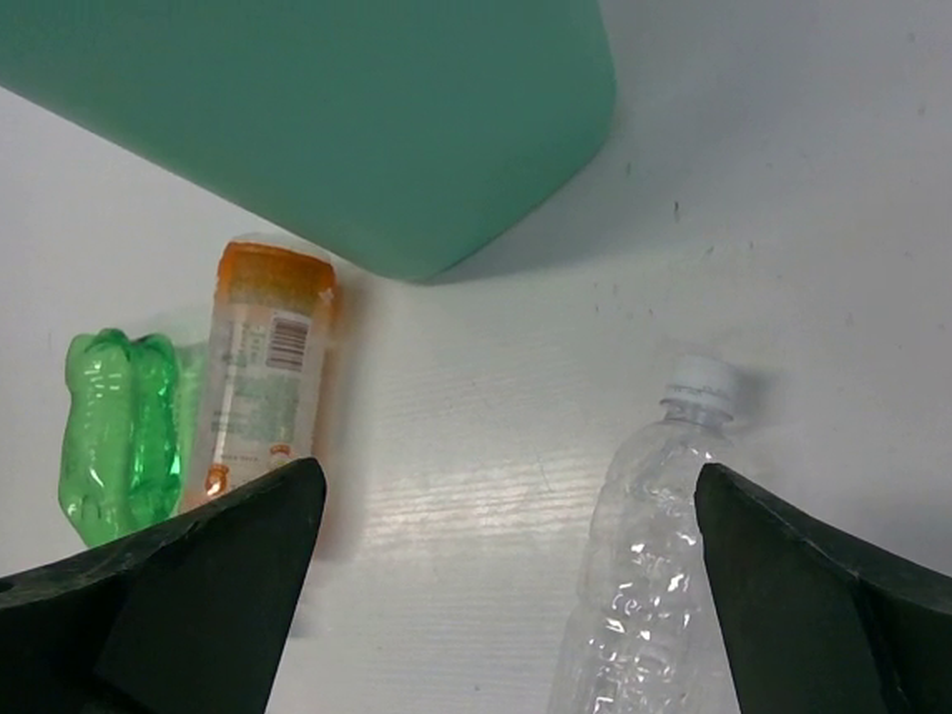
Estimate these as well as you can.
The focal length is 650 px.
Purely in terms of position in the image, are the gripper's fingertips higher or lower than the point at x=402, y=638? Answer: The gripper's fingertips are higher in the image.
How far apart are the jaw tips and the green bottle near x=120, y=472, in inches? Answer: approx 13.1 in
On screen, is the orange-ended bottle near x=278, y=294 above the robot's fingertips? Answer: Yes.
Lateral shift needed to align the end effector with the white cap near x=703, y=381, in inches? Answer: 3.1 in to the right to line up with the white cap near x=703, y=381.
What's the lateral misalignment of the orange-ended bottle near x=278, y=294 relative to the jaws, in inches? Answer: Something like 5.1 in to the left.
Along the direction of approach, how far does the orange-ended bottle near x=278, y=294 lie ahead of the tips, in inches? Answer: Around 7.1 in forward.
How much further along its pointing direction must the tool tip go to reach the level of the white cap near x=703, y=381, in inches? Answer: About 4.0 in along the axis.
